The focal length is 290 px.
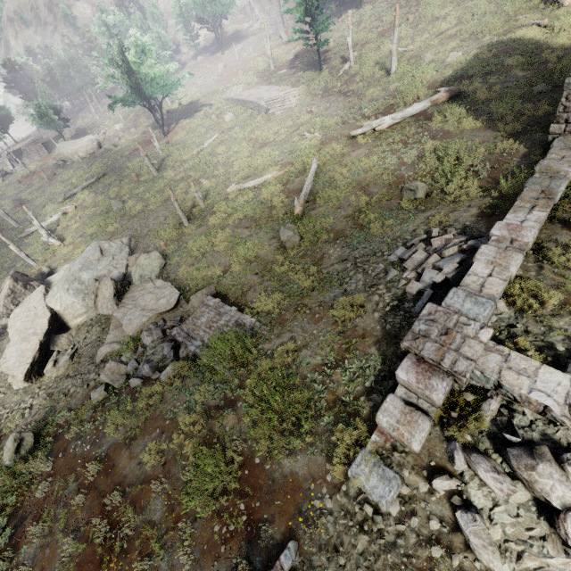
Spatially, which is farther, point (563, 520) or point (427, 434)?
point (427, 434)

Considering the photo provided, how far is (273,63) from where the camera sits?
3550 centimetres

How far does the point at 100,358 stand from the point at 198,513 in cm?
812

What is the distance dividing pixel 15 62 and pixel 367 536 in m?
110

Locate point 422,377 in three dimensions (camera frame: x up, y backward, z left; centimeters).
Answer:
(-177, -546, -262)

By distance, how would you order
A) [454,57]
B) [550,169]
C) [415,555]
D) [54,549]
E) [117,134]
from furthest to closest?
[117,134]
[454,57]
[550,169]
[54,549]
[415,555]

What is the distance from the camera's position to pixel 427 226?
9969mm

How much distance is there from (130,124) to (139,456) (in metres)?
54.5

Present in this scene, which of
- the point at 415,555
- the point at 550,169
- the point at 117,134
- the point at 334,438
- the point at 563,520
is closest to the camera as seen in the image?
the point at 563,520

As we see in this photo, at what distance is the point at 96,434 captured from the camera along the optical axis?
29.1ft

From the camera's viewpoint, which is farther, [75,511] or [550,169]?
[550,169]

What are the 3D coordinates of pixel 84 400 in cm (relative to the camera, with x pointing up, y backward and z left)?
(-417, -1038, 731)

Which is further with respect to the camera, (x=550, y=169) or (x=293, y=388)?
(x=550, y=169)

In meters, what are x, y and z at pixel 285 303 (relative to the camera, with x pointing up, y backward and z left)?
(-0.62, -9.68, 0.02)

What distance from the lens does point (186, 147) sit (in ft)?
96.5

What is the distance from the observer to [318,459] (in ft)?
20.1

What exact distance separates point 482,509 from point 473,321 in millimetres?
3202

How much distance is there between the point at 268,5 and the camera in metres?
47.2

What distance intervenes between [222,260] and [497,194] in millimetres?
10824

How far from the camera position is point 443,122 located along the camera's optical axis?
45.0 ft

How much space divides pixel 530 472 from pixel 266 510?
4739mm

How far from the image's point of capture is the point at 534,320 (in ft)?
20.1

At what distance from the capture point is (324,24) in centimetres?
2511
